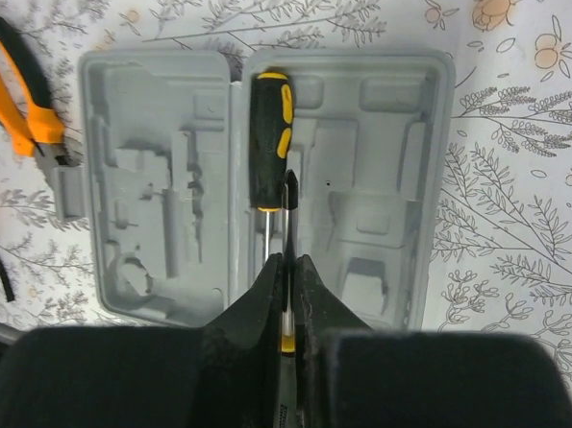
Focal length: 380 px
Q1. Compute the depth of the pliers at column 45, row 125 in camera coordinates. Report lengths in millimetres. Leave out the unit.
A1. 295

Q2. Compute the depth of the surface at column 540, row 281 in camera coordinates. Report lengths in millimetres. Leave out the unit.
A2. 219

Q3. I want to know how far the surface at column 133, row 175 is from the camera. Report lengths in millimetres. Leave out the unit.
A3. 284

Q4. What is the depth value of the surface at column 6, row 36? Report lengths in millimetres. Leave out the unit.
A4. 292

